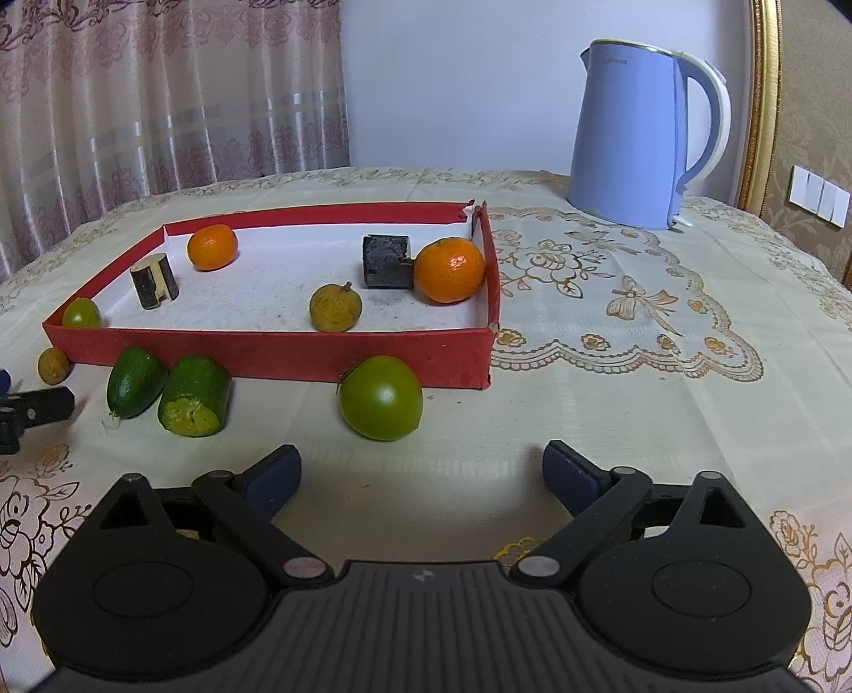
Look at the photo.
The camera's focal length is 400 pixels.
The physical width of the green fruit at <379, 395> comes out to 1.4 inches.
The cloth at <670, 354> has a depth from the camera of 8.4 inches.
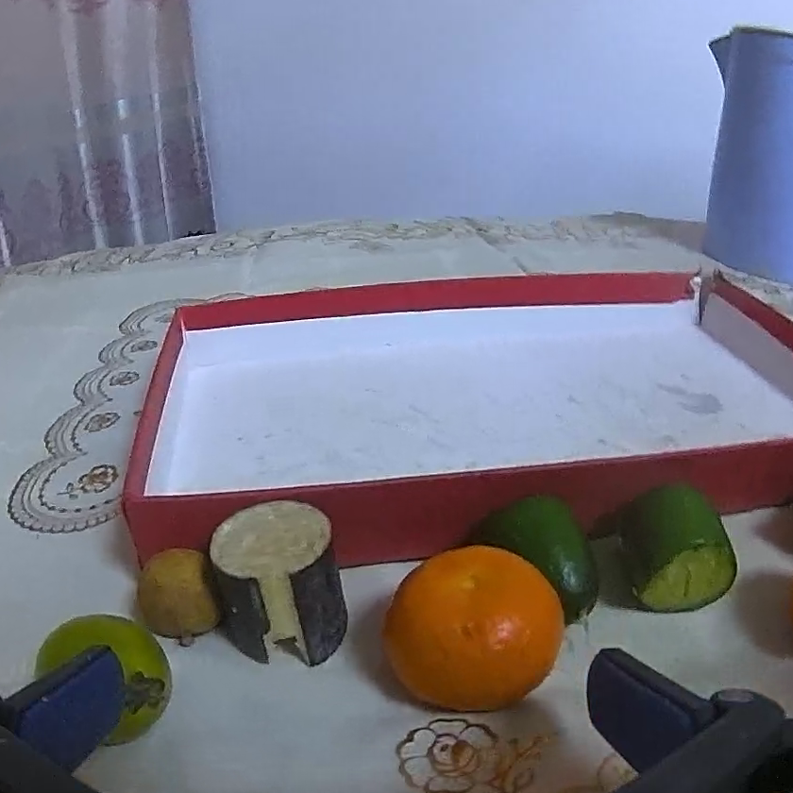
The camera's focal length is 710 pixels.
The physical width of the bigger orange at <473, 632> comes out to 1.8 inches.
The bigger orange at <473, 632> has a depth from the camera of 6.5 inches.
